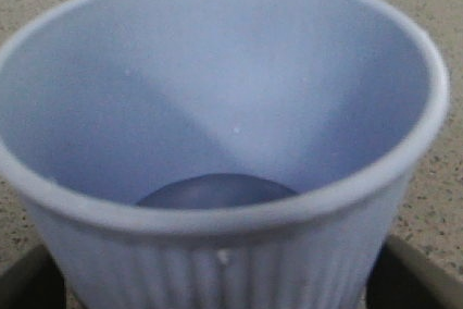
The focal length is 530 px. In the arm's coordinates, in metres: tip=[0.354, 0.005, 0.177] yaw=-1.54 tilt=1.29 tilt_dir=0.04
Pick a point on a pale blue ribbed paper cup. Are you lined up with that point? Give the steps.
Pale blue ribbed paper cup: at (288, 79)
Spot straight below the gripper: below the picture
Error right in the picture: about 0.017 m
Error up in the picture: about 0.025 m
Picture right, in the arm's axes = (cos(yaw), sin(yaw)) = (cos(-1.54), sin(-1.54)) = (0.031, -1.000)
Picture up, in the arm's axes = (-sin(yaw), cos(yaw)) = (1.000, 0.031)
Move = error right * picture right + error up * picture up = 0.017 * (0.031, -1.000) + 0.025 * (1.000, 0.031) = (0.026, -0.016) m
Goal = tip + move = (0.354, 0.005) + (0.026, -0.016) = (0.380, -0.011) m
Length of the move = sqrt(0.026^2 + (-0.016)^2) = 0.031 m
Lined up (within 0.02 m)? 0.031 >= 0.02, so no
